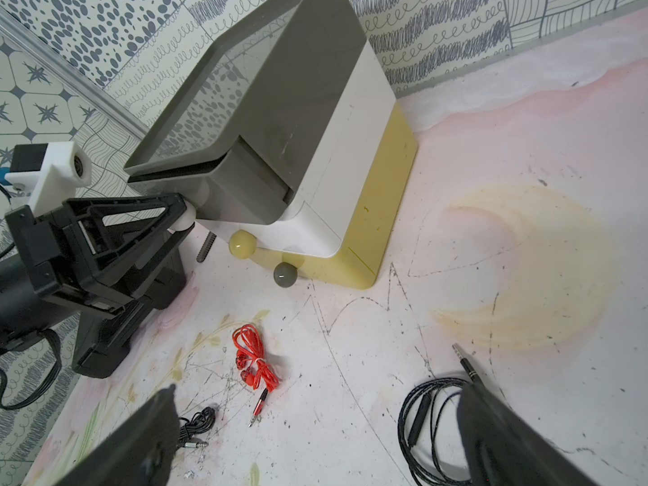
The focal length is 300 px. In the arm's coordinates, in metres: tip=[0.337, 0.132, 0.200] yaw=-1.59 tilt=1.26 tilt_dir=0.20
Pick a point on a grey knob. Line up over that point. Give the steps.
Grey knob: at (285, 275)
Going straight down, the gripper lands at: (464, 467)
Offset right in the picture: about -0.138 m
Offset up in the picture: about 0.172 m
Picture right, in the arm's axes = (cos(yaw), sin(yaw)) = (cos(-1.59), sin(-1.59)) = (-0.019, -1.000)
Picture up, in the arm's axes = (-sin(yaw), cos(yaw)) = (1.000, -0.019)
Move = offset right * picture right + offset up * picture up = -0.138 * (-0.019, -1.000) + 0.172 * (1.000, -0.019) = (0.175, 0.135) m
Goal = tip + move = (0.337, 0.132) + (0.175, 0.135) = (0.512, 0.267) m
Distance to move = sqrt(0.175^2 + 0.135^2) = 0.221 m
Lined up to begin with (within 0.02 m)? 0.221 >= 0.02, so no
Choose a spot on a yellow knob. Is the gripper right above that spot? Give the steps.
Yellow knob: at (242, 245)
Going straight down, the gripper lands at: (464, 467)
Offset right in the picture: about -0.141 m
Offset up in the picture: about 0.170 m
Picture right, in the arm's axes = (cos(yaw), sin(yaw)) = (cos(-1.59), sin(-1.59)) = (-0.019, -1.000)
Picture up, in the arm's axes = (-sin(yaw), cos(yaw)) = (1.000, -0.019)
Move = offset right * picture right + offset up * picture up = -0.141 * (-0.019, -1.000) + 0.170 * (1.000, -0.019) = (0.173, 0.138) m
Goal = tip + move = (0.337, 0.132) + (0.173, 0.138) = (0.510, 0.270) m
Distance to move = sqrt(0.173^2 + 0.138^2) = 0.221 m
Lined up (within 0.02 m)? 0.221 >= 0.02, so no
